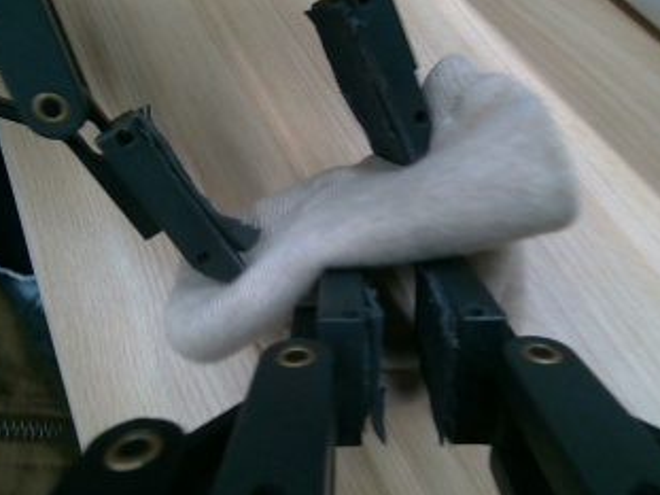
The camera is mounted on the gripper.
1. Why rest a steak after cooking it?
To help it keep its juices
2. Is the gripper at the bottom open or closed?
Slightly open
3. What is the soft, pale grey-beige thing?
A piece of fabric, possibly a sock
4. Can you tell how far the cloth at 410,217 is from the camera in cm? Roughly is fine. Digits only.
8
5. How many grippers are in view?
There are two grippers in view.
